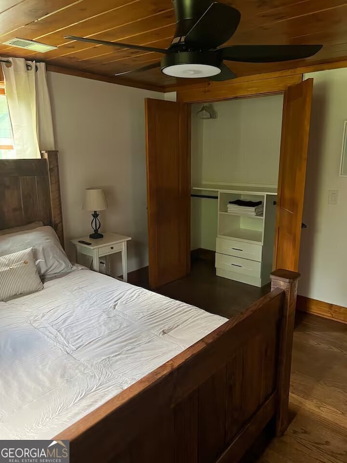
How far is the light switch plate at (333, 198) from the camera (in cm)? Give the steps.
Opposite edges: (333, 189), (333, 205)
Real size ≈ 13.8 cm
Size in pixels = 205 - 189 = 16 px
Focal length ≈ 350 px
Distance from the camera = focal length * real size / size in pixels = 350 * 13.8 / 16 = 301.9 cm
